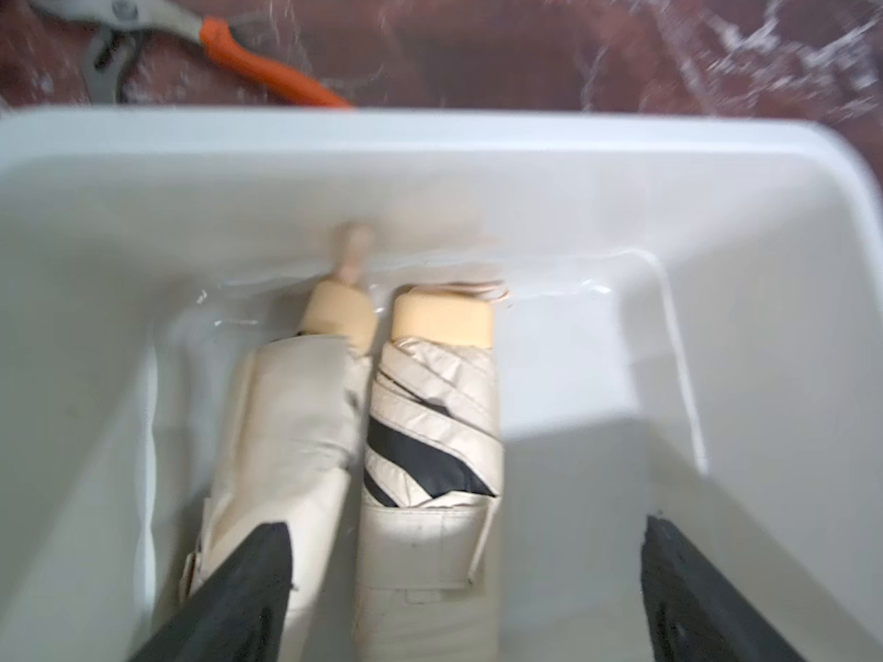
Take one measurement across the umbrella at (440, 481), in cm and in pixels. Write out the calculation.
Physical span ~ 6.5 cm
Opposite edges: (364, 480), (502, 483)
Apparent span = sqrt((502 - 364)**2 + (483 - 480)**2) = 138 px
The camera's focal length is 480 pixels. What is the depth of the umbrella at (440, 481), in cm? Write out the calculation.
Distance = focal length * physical span / apparent span = 480 * 6.5 / 138 = 22.6 cm
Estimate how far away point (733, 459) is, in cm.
23.0
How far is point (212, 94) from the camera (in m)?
0.273
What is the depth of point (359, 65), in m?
0.301
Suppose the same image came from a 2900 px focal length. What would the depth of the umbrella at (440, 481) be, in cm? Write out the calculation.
Distance = focal length * physical span / apparent span = 2900 * 6.5 / 138 = 136.6 cm
